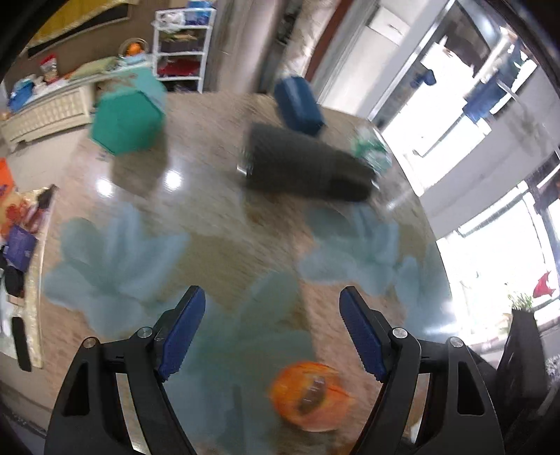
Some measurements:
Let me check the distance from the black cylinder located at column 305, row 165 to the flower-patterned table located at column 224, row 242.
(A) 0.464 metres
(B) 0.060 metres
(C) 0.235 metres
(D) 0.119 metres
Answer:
D
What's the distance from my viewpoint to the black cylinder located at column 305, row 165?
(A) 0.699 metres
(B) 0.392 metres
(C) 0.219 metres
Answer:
C
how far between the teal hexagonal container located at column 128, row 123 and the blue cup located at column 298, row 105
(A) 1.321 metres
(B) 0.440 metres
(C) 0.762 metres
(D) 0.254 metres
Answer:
D
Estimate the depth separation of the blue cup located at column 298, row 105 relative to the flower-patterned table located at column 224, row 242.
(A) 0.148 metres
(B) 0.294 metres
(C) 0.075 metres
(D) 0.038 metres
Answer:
C
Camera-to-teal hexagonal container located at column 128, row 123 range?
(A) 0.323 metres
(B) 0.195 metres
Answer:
B
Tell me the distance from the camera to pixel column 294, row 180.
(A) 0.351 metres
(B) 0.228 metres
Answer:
B
